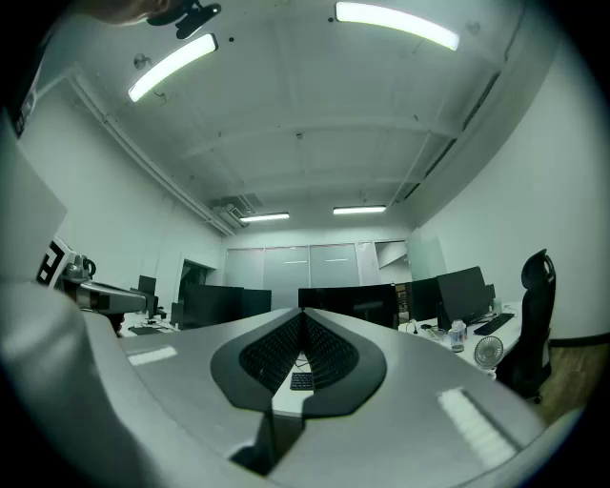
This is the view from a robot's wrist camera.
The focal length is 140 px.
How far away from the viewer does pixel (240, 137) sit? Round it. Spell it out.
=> one hundred eighty-four centimetres
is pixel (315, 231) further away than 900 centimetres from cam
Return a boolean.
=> false
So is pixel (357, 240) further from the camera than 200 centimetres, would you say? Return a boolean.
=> true
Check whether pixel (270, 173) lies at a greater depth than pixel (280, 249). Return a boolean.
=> false
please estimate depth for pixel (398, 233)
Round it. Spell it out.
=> three hundred forty-nine centimetres
